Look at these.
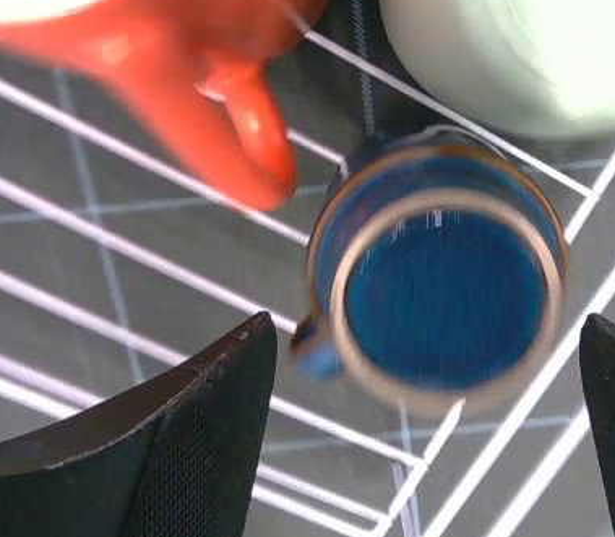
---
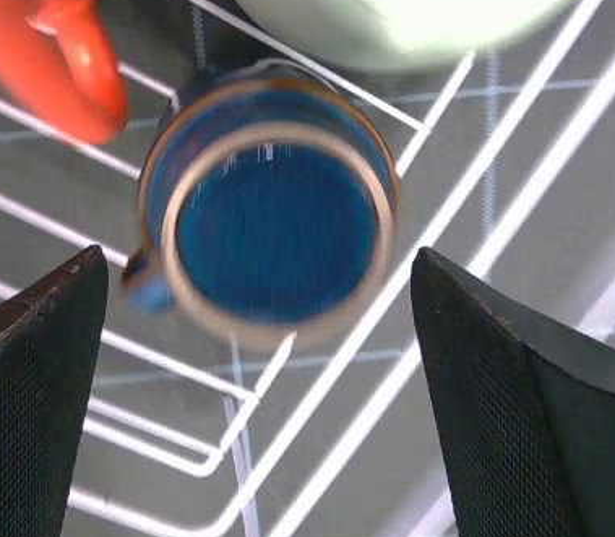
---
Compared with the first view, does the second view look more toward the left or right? right
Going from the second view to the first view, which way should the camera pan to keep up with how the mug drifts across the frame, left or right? right
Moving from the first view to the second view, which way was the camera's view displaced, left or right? right
